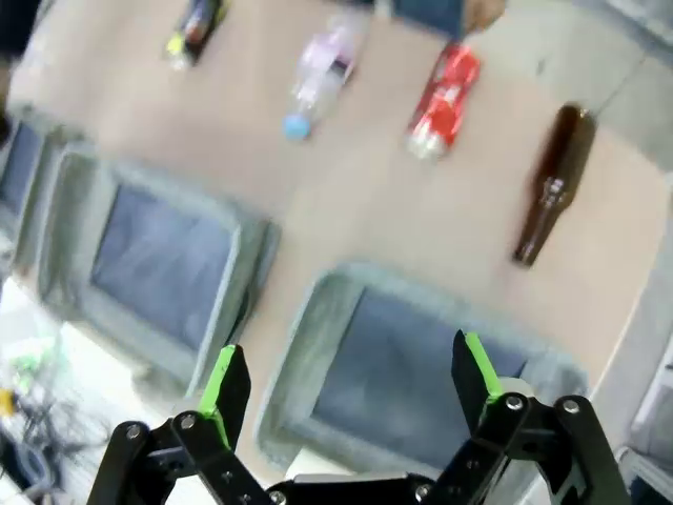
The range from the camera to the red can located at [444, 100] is 14.5 inches.
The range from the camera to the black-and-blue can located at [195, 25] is 16.6 inches.
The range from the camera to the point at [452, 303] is 16.2 inches.
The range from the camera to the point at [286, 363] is 14.1 inches.
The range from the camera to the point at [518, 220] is 15.8 inches.
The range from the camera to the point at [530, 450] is 3.7 inches.
